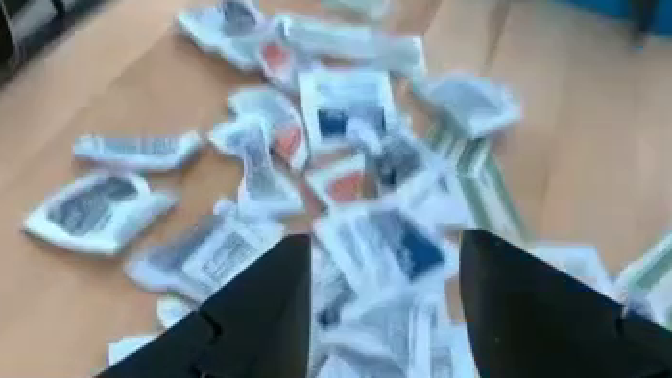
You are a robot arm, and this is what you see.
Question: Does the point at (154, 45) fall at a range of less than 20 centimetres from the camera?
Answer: no

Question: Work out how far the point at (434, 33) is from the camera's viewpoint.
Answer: The camera is 40.6 centimetres from the point at (434, 33).

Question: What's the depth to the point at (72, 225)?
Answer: 25.7 centimetres.

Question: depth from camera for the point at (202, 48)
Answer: Depth: 35.6 centimetres.

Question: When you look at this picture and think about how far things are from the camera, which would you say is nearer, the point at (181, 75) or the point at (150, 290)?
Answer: It looks like the point at (150, 290) is nearer.

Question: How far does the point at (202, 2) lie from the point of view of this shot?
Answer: It's 38.6 centimetres away.

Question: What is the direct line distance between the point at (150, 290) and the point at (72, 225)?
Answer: ~4.4 centimetres

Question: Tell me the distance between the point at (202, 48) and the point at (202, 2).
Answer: ~4.8 centimetres

